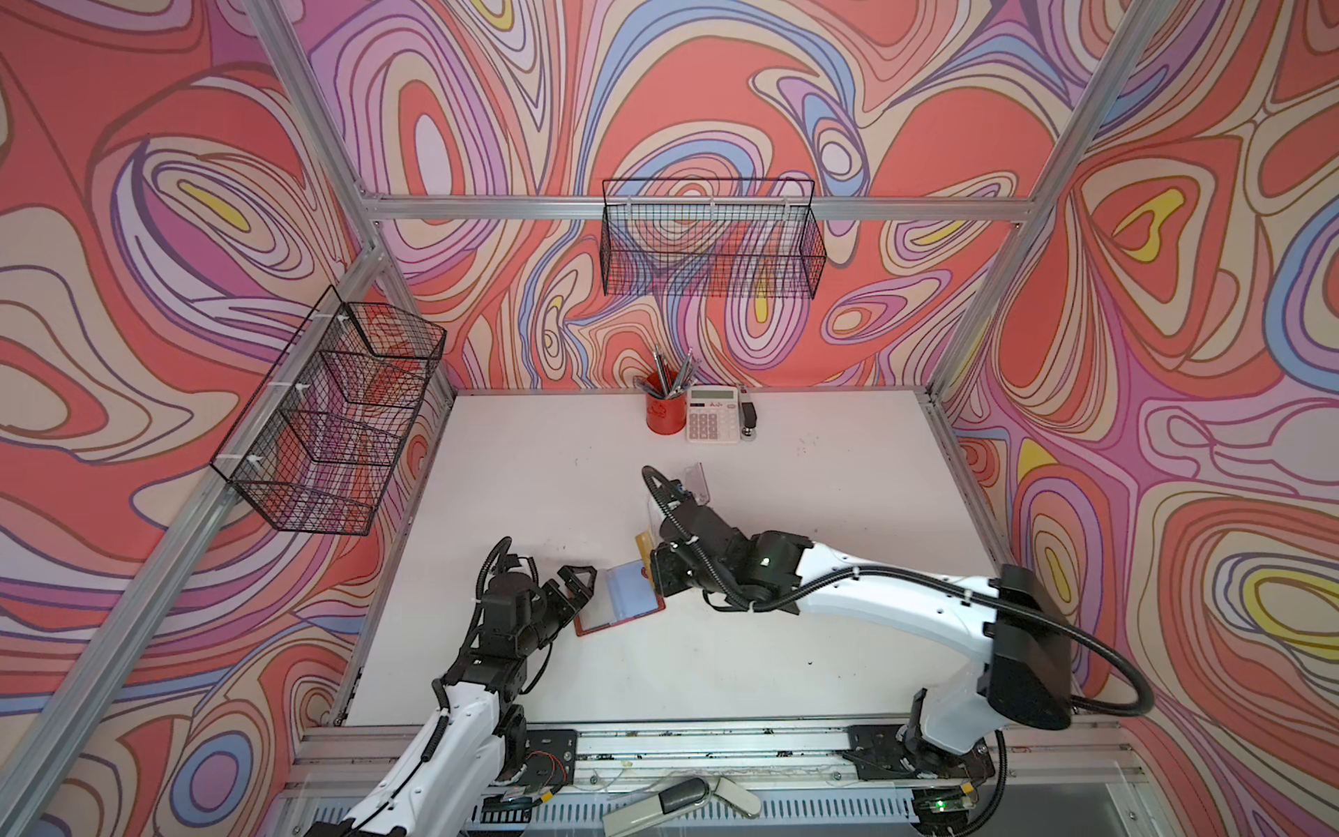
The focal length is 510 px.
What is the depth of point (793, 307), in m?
1.13
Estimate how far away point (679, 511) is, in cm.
60.8
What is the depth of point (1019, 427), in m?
0.99
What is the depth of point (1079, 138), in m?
0.83
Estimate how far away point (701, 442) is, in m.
1.14
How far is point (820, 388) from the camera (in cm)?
128.1
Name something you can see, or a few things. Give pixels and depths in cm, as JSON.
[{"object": "black stapler", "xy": [749, 416], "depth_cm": 112.9}, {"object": "grey handheld device", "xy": [724, 789], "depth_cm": 69.9}, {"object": "red pen cup", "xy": [664, 416], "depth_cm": 111.0}, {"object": "white pink calculator", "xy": [713, 413], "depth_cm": 117.6}]
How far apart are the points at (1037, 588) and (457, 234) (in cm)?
104.6
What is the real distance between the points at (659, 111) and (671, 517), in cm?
67.5
